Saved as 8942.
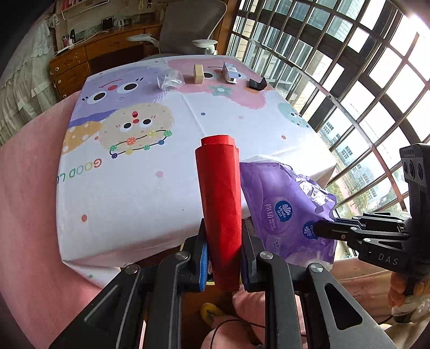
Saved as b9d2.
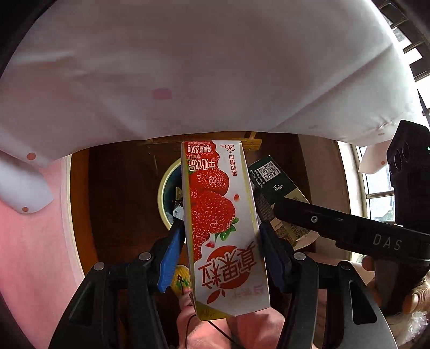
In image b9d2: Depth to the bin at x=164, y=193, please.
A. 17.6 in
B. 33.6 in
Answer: A.
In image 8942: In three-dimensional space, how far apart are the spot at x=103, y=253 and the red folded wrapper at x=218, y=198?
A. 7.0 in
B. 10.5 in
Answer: B.
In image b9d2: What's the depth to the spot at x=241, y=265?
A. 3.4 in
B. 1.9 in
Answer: A.
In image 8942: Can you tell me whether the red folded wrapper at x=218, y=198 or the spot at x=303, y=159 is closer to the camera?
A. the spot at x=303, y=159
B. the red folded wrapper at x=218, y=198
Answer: B.
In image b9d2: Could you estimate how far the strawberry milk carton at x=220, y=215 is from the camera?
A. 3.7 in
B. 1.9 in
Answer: A.
